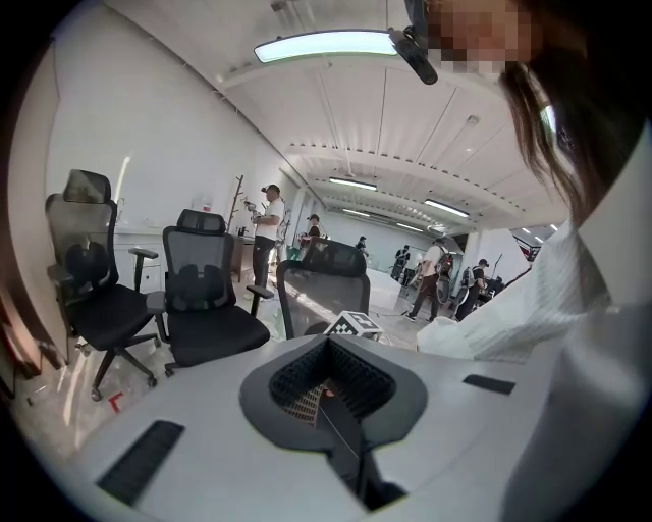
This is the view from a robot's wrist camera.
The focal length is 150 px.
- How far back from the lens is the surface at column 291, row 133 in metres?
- The depth of the surface at column 291, row 133 is 2.43 meters.
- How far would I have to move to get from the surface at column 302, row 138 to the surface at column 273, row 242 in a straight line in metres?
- The surface at column 302, row 138 and the surface at column 273, row 242 sit about 2.25 meters from each other.
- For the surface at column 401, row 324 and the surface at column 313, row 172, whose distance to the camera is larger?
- Of the surface at column 401, row 324 and the surface at column 313, row 172, the more distant from the viewpoint is the surface at column 313, row 172.
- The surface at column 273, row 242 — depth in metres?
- In this image, the depth of the surface at column 273, row 242 is roughly 2.05 meters.
